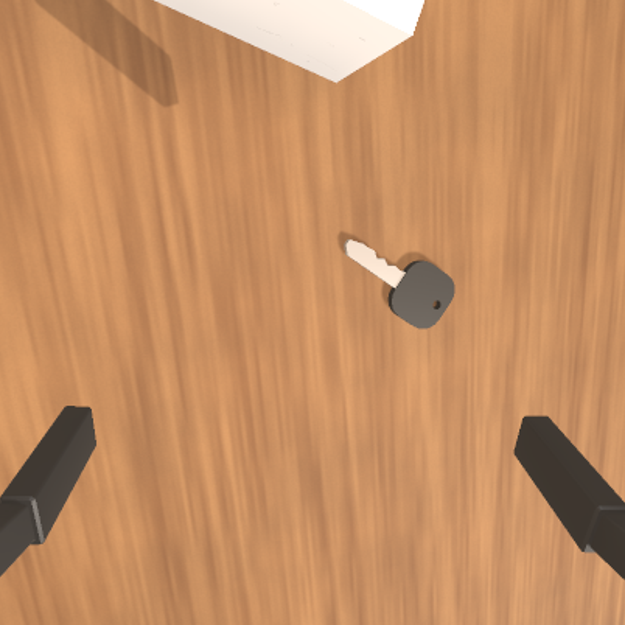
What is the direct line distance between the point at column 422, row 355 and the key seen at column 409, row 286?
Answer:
Approximately 3.4 centimeters
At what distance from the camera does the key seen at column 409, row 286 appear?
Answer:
Approximately 19.3 centimeters
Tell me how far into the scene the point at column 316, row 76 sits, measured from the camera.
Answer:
Approximately 16.3 centimeters
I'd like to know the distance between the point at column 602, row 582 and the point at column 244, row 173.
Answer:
Approximately 30.7 centimeters
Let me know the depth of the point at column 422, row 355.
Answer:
Approximately 20.8 centimeters
